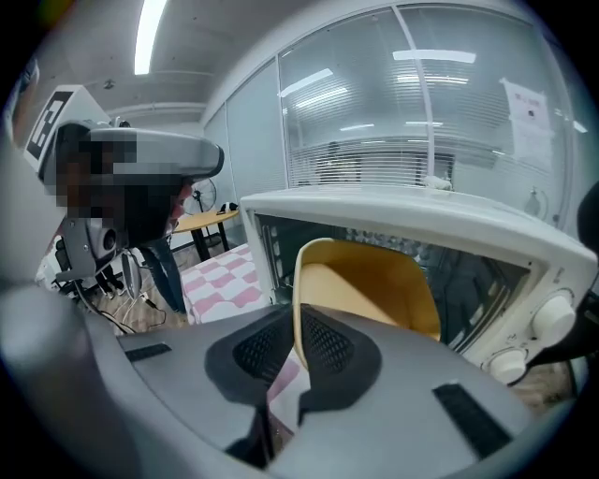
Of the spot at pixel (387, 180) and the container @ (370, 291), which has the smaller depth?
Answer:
The container @ (370, 291), I think.
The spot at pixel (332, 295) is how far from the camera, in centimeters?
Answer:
Approximately 14.2 centimeters.
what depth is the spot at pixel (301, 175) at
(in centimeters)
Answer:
About 112.4 centimeters from the camera.
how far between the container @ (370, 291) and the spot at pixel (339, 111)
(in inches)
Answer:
Somewhere around 43.1 inches.
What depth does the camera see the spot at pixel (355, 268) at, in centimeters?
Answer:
That's 15.9 centimeters.
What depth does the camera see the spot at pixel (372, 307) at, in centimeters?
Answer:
The camera is 14.3 centimeters from the spot at pixel (372, 307).
